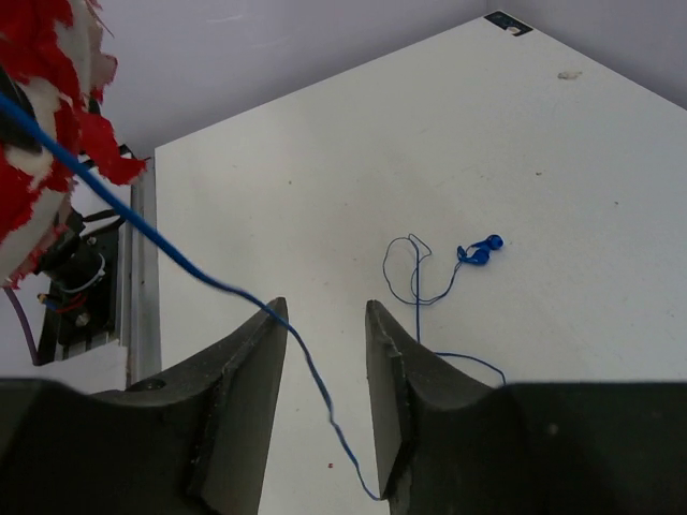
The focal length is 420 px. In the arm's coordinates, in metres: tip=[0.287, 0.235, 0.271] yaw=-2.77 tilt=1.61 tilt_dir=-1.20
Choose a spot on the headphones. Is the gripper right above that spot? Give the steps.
Headphones: pixel (495, 241)
Where the gripper would land: (398, 488)
Offset right in the picture ≈ 0.123 m
Offset up in the picture ≈ 0.227 m
Picture right, in the arm's axes = (cos(yaw), sin(yaw)) = (cos(-2.77), sin(-2.77)) = (-0.932, -0.363)
Picture up, in the arm's axes = (-sin(yaw), cos(yaw)) = (0.363, -0.932)
Move = offset right × picture right + offset up × picture up = 0.123 × (-0.932, -0.363) + 0.227 × (0.363, -0.932) = (-0.032, -0.256) m
Target = tip + move = (0.287, 0.235) + (-0.032, -0.256) = (0.255, -0.021) m
Distance to move = √((-0.032)² + (-0.256)²) = 0.258 m
Lined up (within 0.02 m)? 0.258 ≥ 0.02, so no
